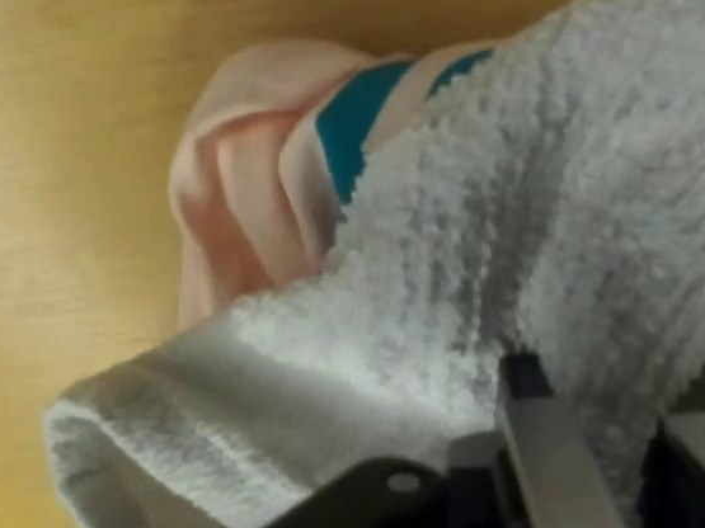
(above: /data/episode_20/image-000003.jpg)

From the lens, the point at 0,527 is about 33.5 cm away.
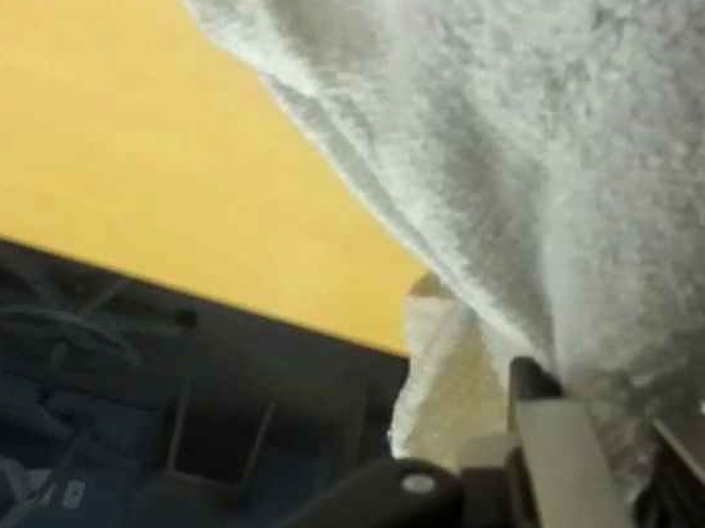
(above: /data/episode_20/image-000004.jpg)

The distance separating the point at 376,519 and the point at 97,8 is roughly 36.2 cm.
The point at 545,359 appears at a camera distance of 15.2 cm.
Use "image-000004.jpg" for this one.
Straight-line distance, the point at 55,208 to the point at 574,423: 55.3 cm.
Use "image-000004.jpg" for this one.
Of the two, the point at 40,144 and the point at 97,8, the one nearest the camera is the point at 97,8.
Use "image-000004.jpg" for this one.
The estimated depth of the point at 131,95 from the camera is 48.1 cm.
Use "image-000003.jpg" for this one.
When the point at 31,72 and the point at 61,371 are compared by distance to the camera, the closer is the point at 31,72.
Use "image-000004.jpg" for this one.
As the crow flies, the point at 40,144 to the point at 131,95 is 9.8 cm.
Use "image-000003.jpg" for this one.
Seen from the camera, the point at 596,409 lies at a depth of 13.9 cm.
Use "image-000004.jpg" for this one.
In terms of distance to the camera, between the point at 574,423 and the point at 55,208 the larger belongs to the point at 55,208.
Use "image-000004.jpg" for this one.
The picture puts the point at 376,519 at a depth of 11.0 cm.
